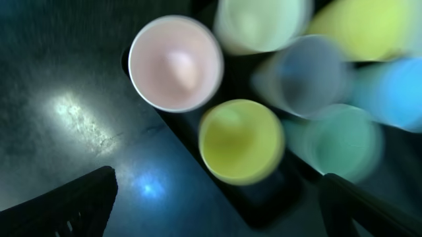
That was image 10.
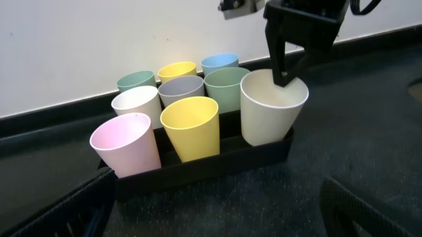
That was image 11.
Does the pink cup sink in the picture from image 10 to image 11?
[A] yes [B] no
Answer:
A
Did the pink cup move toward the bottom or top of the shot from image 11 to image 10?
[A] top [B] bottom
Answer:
A
